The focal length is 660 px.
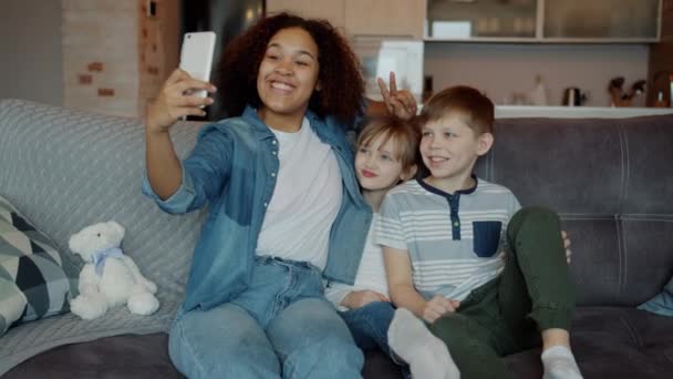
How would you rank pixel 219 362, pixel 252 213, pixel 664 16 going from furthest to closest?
pixel 664 16, pixel 252 213, pixel 219 362

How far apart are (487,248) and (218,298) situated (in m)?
0.64

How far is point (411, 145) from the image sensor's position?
171cm

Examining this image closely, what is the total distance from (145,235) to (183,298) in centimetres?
19

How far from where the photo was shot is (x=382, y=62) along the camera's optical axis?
4.50 metres

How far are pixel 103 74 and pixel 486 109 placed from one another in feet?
10.1

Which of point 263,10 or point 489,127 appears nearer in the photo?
point 489,127

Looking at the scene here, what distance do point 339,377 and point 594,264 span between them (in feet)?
2.77

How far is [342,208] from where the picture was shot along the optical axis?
1660 mm

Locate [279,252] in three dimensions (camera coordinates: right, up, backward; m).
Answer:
(-0.13, -0.15, -1.52)

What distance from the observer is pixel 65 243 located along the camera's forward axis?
5.41 feet

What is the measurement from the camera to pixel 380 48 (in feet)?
14.8

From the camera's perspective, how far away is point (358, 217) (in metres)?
1.66

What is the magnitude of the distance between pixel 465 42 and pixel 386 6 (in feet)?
2.15

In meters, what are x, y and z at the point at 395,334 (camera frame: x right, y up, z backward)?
(0.12, -0.28, -1.28)

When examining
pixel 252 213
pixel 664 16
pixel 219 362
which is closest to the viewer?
pixel 219 362

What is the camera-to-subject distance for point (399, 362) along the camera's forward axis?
133 centimetres

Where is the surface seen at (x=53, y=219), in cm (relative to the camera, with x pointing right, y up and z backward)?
(-71, -8, -165)

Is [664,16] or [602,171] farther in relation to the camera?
[664,16]

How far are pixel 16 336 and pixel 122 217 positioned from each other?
40 cm

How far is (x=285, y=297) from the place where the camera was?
1.46m

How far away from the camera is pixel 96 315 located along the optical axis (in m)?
1.50
